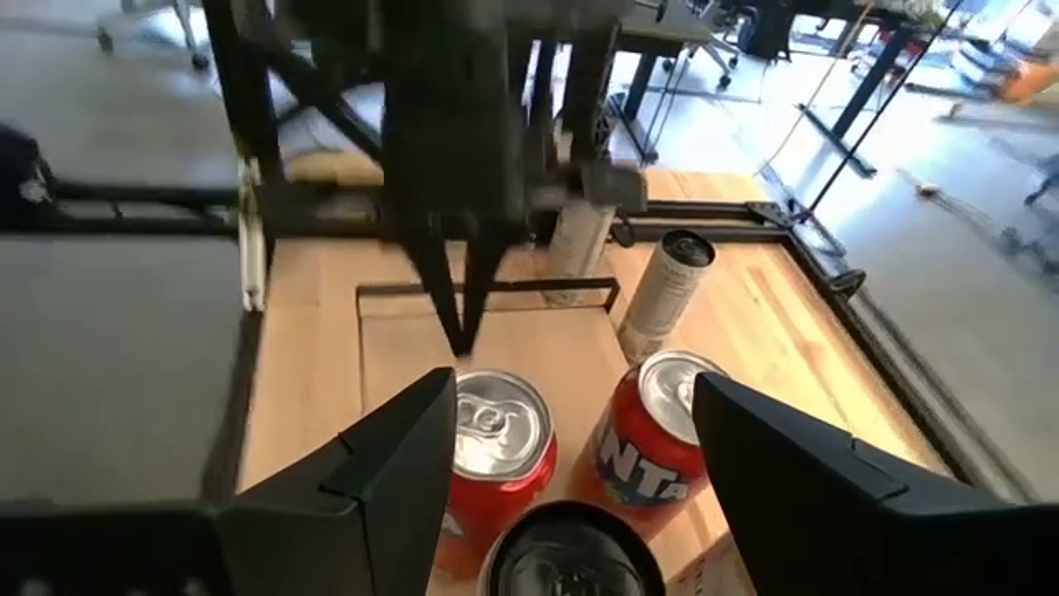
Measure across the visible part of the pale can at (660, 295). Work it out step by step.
Physical span ≈ 5.2 cm
Endpoints: (639, 283), (683, 309)
Span in the image = √((683 - 639)² + (309 - 283)²) = 51 px
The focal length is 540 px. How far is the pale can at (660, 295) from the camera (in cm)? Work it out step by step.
Distance from the camera = focal length · physical span / span in the image = 540 · 5.2 / 51 = 55.1 cm
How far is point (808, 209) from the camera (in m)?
2.65
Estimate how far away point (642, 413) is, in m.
0.25
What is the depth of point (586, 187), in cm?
25.1
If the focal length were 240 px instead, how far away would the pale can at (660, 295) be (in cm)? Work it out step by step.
Distance from the camera = focal length · physical span / span in the image = 240 · 5.2 / 51 = 24.5 cm
